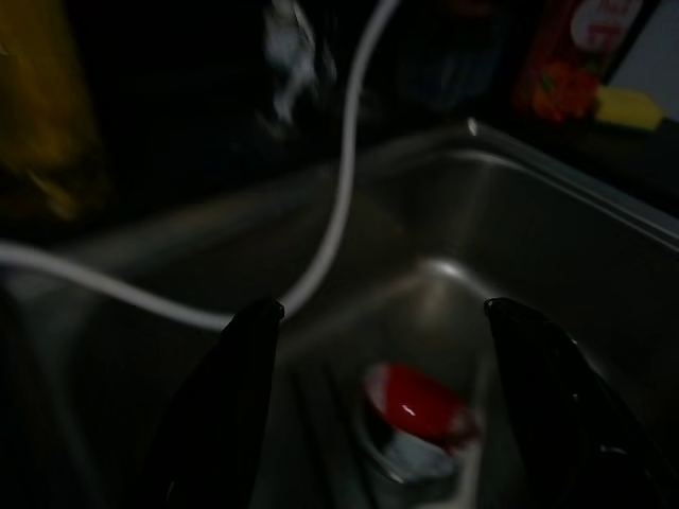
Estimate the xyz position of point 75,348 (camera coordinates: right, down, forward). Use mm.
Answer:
(-170, 62, 273)

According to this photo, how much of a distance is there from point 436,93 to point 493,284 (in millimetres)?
259

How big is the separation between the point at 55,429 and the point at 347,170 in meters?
0.298

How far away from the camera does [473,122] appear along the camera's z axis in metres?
0.553

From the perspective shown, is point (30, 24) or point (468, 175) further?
point (468, 175)

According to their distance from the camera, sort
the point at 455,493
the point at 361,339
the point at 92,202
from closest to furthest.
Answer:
the point at 92,202
the point at 455,493
the point at 361,339

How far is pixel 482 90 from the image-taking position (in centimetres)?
57.4

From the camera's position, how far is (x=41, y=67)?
26.6 cm

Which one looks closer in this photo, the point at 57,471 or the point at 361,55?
the point at 57,471

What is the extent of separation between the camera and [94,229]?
0.314 meters

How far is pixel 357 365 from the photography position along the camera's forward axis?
0.503 m

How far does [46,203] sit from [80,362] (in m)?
0.119

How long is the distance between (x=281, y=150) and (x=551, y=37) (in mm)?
340

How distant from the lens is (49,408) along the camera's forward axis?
231 mm

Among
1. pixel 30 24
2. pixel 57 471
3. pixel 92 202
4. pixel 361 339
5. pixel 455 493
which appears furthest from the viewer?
pixel 361 339

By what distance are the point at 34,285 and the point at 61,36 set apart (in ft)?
0.515

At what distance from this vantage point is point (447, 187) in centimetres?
54.0

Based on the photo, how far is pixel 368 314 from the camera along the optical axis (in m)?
0.545

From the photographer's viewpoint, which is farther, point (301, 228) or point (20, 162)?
point (301, 228)

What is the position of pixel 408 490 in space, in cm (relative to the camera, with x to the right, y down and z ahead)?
(6.2, 23.1, 41.5)

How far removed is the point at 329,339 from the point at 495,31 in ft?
1.357

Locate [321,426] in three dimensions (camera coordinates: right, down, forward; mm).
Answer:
(-23, 182, 448)

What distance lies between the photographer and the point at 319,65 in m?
0.356
